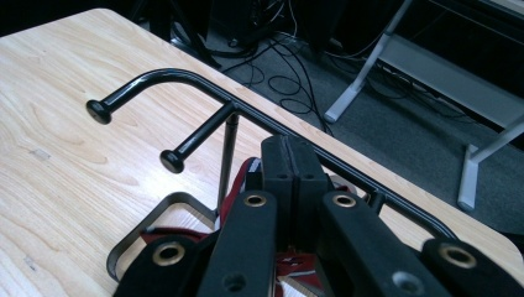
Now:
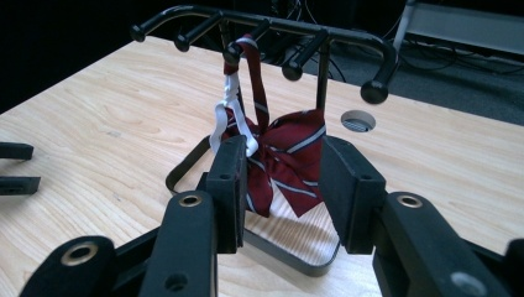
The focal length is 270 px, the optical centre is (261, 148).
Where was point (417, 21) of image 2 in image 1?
[389, 51]
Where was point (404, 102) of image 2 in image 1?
[386, 174]
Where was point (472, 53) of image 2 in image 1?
[425, 91]
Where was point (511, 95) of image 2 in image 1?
[446, 138]
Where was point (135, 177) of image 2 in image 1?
[63, 232]
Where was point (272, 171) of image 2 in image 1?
hidden
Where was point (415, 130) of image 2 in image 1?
[394, 214]
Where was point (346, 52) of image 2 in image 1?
[317, 60]
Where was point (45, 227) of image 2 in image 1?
out of view
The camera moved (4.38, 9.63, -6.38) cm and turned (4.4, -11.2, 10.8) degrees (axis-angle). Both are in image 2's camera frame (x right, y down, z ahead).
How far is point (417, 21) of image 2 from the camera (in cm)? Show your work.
In image 1: (389, 51)
Lens distortion: small
With the camera's turn undone = (389, 51) rotated by (-4.4, 11.2, -10.8) degrees = (434, 35)
Shift in x = 434 − 417 = 17 px
Pixels from centre = 434 − 261 = 173 px
Depth = (focal length × move right − pixels from centre × move ahead) / shift = (270 × 4.38 − 173 × (-6.38)) / 17 = (1182.6 − (-1103.74)) / 17 = 2286.34 / 17 = 134.5 cm
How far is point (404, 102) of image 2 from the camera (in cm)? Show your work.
In image 1: (386, 174)
Lens distortion: small
With the camera's turn undone = (386, 174) rotated by (-4.4, 11.2, -10.8) degrees = (464, 167)
Shift in y = 167 − 102 = 65 px
Pixels from centre = 167 − 148 = 19 px
Depth = (focal length × move down − pixels from centre × move ahead) / shift = (270 × 9.63 − 19 × (-6.38)) / 65 = (2600.1 − (-121.22)) / 65 = 2721.32 / 65 = 41.9 cm
